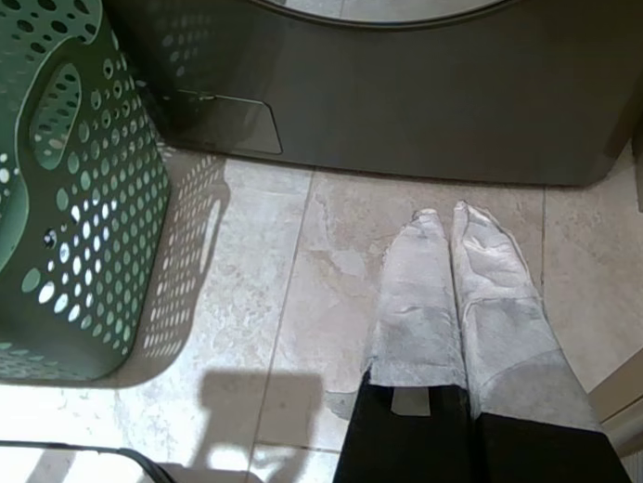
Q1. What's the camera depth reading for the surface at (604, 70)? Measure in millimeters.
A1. Around 596 mm.

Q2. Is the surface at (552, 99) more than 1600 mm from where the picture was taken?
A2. No.

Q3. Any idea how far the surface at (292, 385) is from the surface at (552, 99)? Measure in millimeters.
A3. Around 455 mm.

